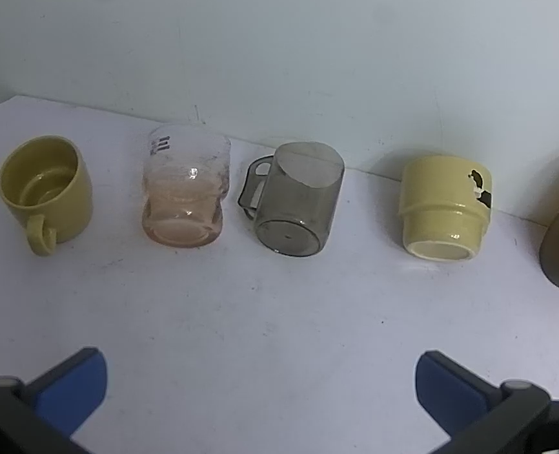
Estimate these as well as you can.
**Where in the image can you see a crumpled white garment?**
Not visible.

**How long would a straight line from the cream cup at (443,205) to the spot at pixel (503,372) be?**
Approximately 17.1 cm.

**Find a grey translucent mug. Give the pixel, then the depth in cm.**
(296,196), 44.3 cm

